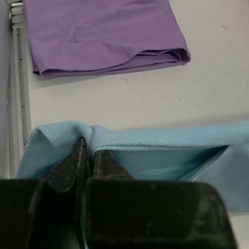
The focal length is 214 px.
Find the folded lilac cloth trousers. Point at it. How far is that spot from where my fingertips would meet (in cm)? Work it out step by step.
Where the fingertips would meet: pixel (94, 145), depth ≈ 14.9 cm
Folded lilac cloth trousers: pixel (101, 32), depth ≈ 49.6 cm
Ahead = object depth − fingertip depth = 49.6 − 14.9 = 34.7 cm
Right of the fingertips ≈ 0.4 cm
Down from the fingertips ≈ -22.2 cm
Straight-line distance = √(ahead² + right² + down²) = √(34.7² + 0.4² + (-22.2)²) = 41.2 cm
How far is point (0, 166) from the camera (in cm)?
39.3
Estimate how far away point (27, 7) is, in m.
0.484
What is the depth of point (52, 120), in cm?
43.8
